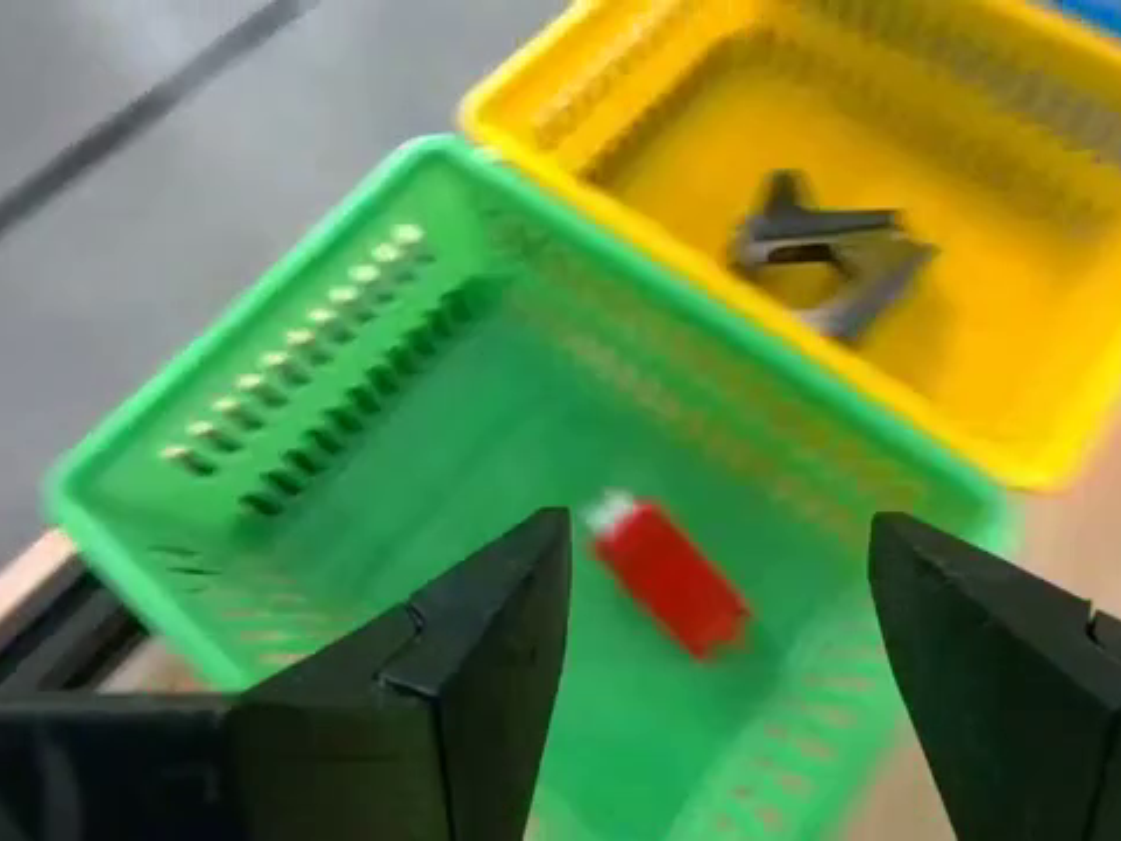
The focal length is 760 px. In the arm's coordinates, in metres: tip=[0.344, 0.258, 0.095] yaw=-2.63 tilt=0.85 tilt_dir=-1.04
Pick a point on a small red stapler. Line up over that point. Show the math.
Small red stapler: pixel (664, 573)
Where the gripper would land: (712, 666)
Offset right in the image: about -0.011 m
Offset up in the image: about 0.017 m
Image right, in the arm's axes = (cos(yaw), sin(yaw)) = (cos(-2.63), sin(-2.63)) = (-0.872, -0.490)
Image up, in the arm's axes = (-sin(yaw), cos(yaw)) = (0.490, -0.872)
Move = offset right * image right + offset up * image up = -0.011 * (-0.872, -0.490) + 0.017 * (0.490, -0.872) = (0.018, -0.009) m
Goal = tip + move = (0.344, 0.258) + (0.018, -0.009) = (0.362, 0.249) m
Length of the move = sqrt(0.018^2 + (-0.009)^2) = 0.02012 m
Lined up to begin with (within 0.02 m)? 0.02012 >= 0.02, so no
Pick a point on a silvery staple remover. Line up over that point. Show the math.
Silvery staple remover: pixel (825, 246)
Where the gripper would land: (712, 666)
Offset right in the image: about 0.033 m
Offset up in the image: about 0.103 m
Image right, in the arm's axes = (cos(yaw), sin(yaw)) = (cos(-2.63), sin(-2.63)) = (-0.872, -0.490)
Image up, in the arm's axes = (-sin(yaw), cos(yaw)) = (0.490, -0.872)
Move = offset right * image right + offset up * image up = 0.033 * (-0.872, -0.490) + 0.103 * (0.490, -0.872) = (0.022, -0.106) m
Goal = tip + move = (0.344, 0.258) + (0.022, -0.106) = (0.366, 0.152) m
Length of the move = sqrt(0.022^2 + (-0.106)^2) = 0.108 m
Lined up to begin with (within 0.02 m)? 0.108 >= 0.02, so no
